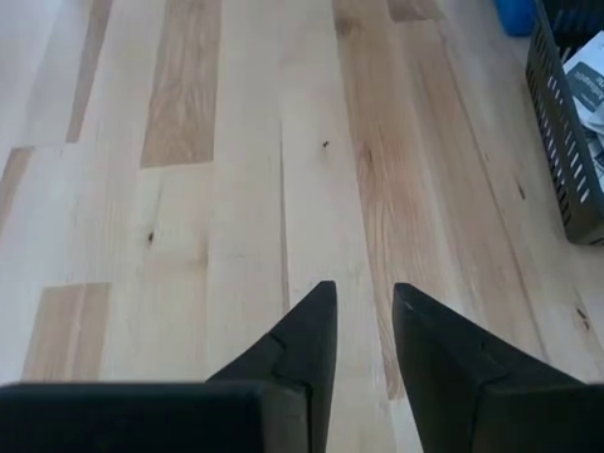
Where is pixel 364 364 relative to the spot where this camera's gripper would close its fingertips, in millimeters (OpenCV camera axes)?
(12, 45, 82)

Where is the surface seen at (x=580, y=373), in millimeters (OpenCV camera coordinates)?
(128, 67, 178)

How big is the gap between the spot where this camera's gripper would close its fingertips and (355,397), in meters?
0.10

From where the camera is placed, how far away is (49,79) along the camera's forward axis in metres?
0.30

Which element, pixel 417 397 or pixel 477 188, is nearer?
pixel 417 397

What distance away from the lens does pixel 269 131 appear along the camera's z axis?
0.26 meters

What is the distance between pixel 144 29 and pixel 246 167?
16.1 centimetres

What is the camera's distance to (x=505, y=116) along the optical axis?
0.25m

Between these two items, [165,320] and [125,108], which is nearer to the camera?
[165,320]

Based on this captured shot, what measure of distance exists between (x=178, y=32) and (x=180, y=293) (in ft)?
0.69

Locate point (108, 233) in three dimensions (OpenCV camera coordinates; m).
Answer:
(-0.108, 0.004, 0.237)

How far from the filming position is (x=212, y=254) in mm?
225

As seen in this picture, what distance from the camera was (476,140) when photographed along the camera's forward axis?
0.24 m

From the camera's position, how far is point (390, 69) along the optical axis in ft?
0.91

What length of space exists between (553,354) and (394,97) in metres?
0.18

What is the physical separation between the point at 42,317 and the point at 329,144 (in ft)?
0.60

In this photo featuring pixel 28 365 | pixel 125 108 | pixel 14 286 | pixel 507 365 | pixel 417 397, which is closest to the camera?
pixel 507 365

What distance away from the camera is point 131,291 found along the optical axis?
0.719 feet

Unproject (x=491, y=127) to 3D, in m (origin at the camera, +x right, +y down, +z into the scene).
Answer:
(0.118, -0.062, 0.248)

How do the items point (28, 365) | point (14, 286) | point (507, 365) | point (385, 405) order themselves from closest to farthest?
point (507, 365) → point (385, 405) → point (28, 365) → point (14, 286)

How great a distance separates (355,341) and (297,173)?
10.4 cm

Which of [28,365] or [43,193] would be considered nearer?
[28,365]

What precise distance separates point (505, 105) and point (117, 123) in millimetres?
253

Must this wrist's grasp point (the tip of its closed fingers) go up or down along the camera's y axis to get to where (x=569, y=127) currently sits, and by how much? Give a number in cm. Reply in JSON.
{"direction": "up", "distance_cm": 6.8}

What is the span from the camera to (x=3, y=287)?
0.746ft

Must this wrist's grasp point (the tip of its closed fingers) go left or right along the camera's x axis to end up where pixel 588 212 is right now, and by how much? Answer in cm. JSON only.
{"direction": "right", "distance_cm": 11.2}

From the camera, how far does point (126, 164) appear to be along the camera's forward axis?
10.22 inches
